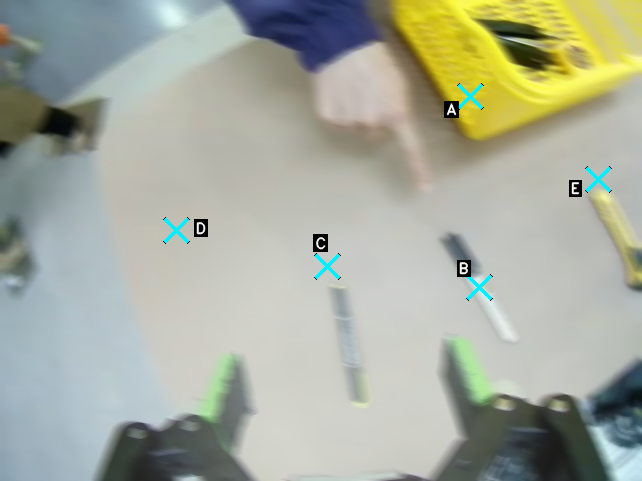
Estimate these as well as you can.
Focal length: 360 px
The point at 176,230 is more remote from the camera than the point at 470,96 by 112 mm.
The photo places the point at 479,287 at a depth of 370 mm.
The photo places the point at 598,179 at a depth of 368 mm.
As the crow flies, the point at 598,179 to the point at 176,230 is 539 mm.
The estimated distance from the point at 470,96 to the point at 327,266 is 230 mm.
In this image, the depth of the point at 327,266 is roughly 394 mm.
